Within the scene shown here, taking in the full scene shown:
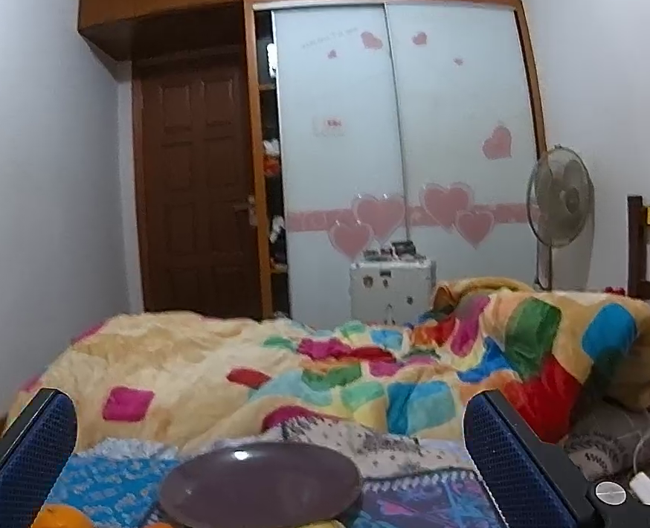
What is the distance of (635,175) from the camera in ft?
4.872

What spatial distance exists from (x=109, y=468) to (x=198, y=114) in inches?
105.75

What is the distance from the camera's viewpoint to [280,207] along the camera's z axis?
2.327 meters

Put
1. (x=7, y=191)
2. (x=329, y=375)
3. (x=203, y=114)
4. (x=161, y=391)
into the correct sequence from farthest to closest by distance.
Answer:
(x=203, y=114) → (x=7, y=191) → (x=329, y=375) → (x=161, y=391)

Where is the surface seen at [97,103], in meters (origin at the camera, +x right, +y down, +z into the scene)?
(-1.365, -0.995, 2.451)

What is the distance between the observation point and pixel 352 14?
2197mm

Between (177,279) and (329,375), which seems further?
(177,279)

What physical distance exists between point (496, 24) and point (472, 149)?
76.5 centimetres

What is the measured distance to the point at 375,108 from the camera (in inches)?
88.26

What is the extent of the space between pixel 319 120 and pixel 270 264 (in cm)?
77.1

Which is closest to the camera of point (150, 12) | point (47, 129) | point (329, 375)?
point (329, 375)

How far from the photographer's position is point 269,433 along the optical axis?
0.624 metres

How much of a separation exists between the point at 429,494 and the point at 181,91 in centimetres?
292.7

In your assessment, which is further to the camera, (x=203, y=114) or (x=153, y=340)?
(x=203, y=114)

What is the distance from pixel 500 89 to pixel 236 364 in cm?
206.1

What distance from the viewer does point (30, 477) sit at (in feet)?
0.258

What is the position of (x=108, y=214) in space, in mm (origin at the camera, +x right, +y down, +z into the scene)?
(-1334, -312, 2621)

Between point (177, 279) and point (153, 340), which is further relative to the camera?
point (177, 279)

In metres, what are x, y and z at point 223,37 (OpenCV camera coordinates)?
(-0.600, -1.418, 2.579)

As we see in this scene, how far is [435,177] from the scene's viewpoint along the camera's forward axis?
7.404 feet

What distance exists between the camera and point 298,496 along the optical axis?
0.400m

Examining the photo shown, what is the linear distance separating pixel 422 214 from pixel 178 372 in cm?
168.6

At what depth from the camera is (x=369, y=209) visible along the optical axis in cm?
228.0
